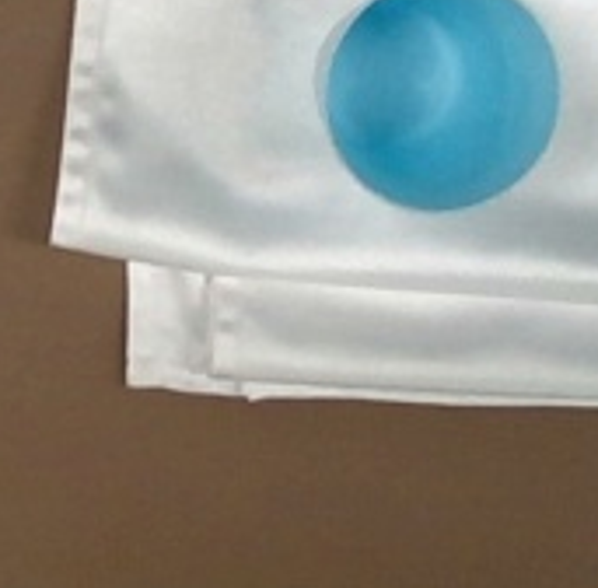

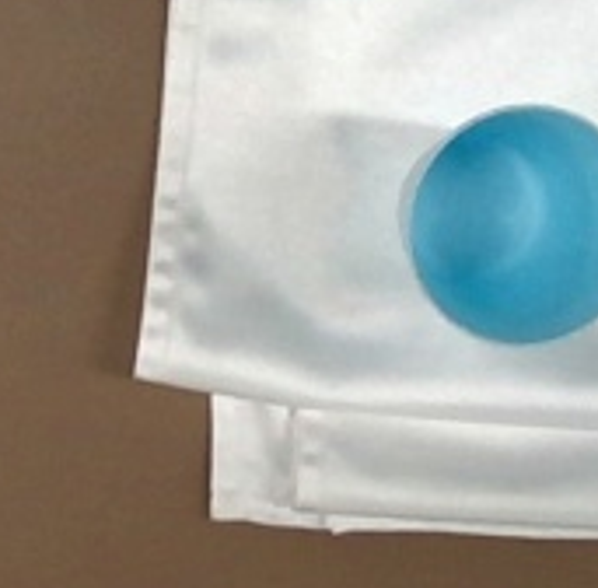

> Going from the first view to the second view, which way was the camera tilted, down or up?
Up.
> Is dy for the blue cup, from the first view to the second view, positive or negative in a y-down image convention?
Positive.
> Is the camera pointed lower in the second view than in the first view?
No.
